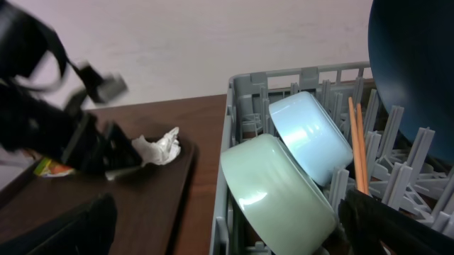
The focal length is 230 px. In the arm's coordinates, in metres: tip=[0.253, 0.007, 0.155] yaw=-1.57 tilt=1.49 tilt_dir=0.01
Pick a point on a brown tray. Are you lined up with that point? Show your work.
Brown tray: pixel (147, 192)
Spot straight below the gripper: below the image
Offset right in the image ≈ -0.140 m
Offset up in the image ≈ 0.180 m
Image right, in the arm's axes = (cos(yaw), sin(yaw)) = (cos(-1.57), sin(-1.57)) = (0.001, -1.000)
Image up, in the arm's axes = (-sin(yaw), cos(yaw)) = (1.000, 0.001)
Move = offset right · image right + offset up · image up = -0.140 · (0.001, -1.000) + 0.180 · (1.000, 0.001) = (0.180, 0.140) m
Target = tip + move = (0.253, 0.007) + (0.180, 0.140) = (0.433, 0.147) m
Distance to move = √(0.180² + 0.140²) = 0.228 m
Lined up (within 0.02 m)? 0.228 ≥ 0.02, so no
